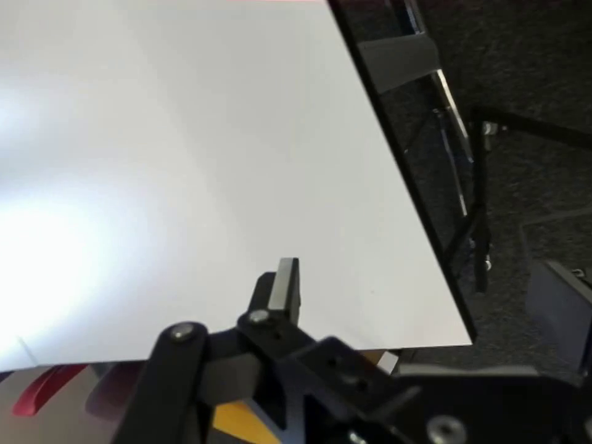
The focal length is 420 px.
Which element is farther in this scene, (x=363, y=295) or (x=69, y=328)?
(x=69, y=328)

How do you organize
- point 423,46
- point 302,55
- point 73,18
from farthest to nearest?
point 423,46 → point 73,18 → point 302,55

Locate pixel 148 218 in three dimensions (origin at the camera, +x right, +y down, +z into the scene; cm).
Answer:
(-26.2, -0.6, 77.8)

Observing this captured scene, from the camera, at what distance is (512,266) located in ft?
3.954

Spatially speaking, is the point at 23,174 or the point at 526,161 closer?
the point at 23,174

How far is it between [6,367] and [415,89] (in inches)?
69.66

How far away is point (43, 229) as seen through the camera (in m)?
1.020

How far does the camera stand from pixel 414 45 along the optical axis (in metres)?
0.838

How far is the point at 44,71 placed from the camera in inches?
29.76

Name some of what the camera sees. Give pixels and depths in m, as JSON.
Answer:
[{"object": "table", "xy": [217, 185], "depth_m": 0.643}]

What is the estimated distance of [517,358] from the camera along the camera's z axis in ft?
4.331

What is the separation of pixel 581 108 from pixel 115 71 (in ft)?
3.265

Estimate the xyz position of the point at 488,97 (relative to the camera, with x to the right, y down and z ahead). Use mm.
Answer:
(499, -323, 1056)

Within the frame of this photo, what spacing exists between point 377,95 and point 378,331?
0.324 meters

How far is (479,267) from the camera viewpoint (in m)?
1.152

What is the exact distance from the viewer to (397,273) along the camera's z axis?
52.9 cm

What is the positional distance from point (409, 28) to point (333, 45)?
71.4 centimetres

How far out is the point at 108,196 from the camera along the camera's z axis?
0.814 m
